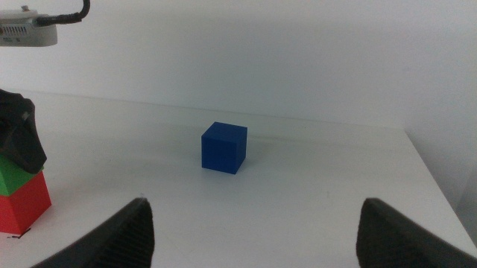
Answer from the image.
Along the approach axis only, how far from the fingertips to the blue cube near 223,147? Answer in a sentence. The along-axis distance from the fingertips to the blue cube near 223,147 works out to 31.4 centimetres.
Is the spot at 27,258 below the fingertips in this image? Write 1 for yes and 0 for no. 1.
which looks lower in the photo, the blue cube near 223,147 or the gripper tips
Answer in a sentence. The gripper tips are lower in the photo.
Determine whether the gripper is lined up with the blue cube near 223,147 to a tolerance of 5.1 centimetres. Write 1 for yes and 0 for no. 0
